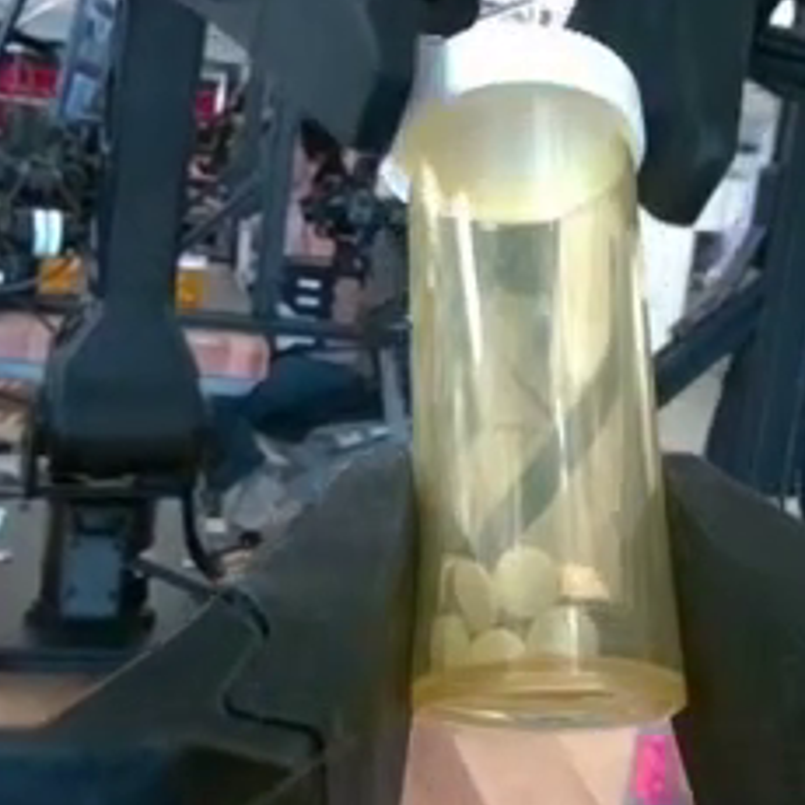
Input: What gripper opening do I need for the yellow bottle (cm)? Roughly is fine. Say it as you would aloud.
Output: Two centimetres.
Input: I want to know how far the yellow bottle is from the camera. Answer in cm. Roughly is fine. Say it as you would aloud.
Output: Ten centimetres.
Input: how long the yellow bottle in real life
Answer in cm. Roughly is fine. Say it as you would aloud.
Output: Seven centimetres.
